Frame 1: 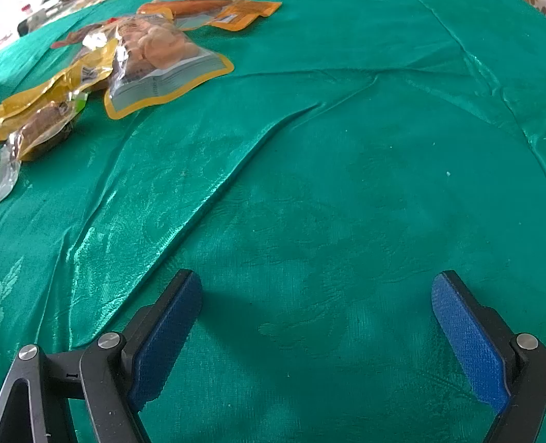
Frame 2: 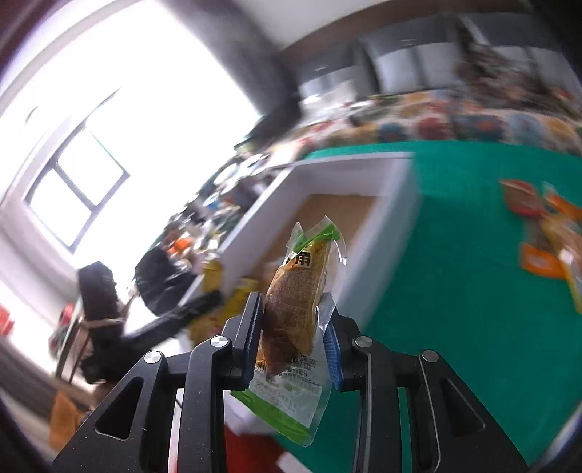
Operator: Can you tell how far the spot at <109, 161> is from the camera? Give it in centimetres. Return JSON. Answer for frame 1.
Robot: {"estimate_cm": 17.3}
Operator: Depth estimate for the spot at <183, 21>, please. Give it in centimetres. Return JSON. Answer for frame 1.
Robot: {"estimate_cm": 25.8}
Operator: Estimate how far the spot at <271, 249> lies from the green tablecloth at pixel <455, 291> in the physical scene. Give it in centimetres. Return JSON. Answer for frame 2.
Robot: {"estimate_cm": 41.2}
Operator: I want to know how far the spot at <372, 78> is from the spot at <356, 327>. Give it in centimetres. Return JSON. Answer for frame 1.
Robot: {"estimate_cm": 15.7}
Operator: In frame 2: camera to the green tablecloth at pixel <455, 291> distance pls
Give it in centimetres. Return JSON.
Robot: {"estimate_cm": 24.0}
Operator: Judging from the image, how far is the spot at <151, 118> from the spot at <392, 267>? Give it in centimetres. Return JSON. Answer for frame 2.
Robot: {"estimate_cm": 206.4}
